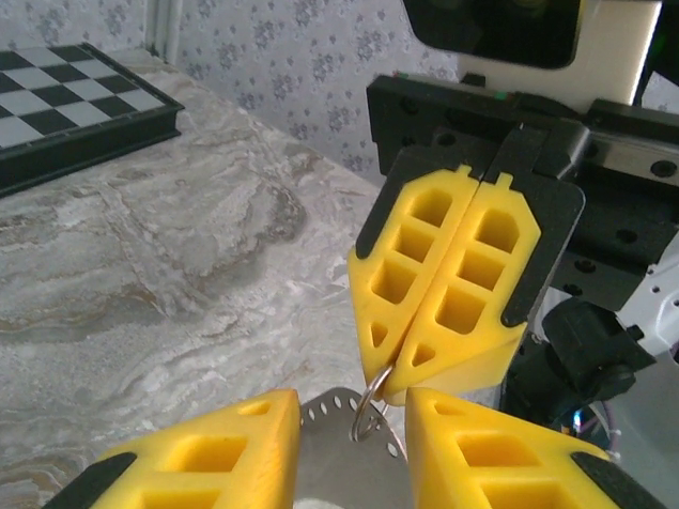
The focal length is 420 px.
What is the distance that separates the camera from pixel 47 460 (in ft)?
0.898

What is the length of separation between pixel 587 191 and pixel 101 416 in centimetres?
33.4

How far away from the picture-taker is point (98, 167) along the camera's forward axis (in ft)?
1.570

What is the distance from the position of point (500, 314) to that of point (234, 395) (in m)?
0.298

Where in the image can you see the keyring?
(361, 422)

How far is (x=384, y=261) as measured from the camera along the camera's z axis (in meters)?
0.116

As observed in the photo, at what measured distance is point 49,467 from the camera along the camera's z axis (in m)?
0.271

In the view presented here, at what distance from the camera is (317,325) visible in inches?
17.07

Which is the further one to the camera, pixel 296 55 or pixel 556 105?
pixel 296 55

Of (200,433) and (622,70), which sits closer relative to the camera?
(200,433)

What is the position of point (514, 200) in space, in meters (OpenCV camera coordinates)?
(0.046, -0.014, 0.108)

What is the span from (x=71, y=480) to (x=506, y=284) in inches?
12.06

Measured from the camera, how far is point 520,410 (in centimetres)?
43.9

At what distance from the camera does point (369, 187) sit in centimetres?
66.5

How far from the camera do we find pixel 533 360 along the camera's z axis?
0.438 metres

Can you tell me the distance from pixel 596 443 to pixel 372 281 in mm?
484

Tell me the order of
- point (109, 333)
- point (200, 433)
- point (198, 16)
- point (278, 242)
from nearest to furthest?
point (200, 433)
point (109, 333)
point (278, 242)
point (198, 16)

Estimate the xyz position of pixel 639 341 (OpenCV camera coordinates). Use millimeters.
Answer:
(258, 75, 353)
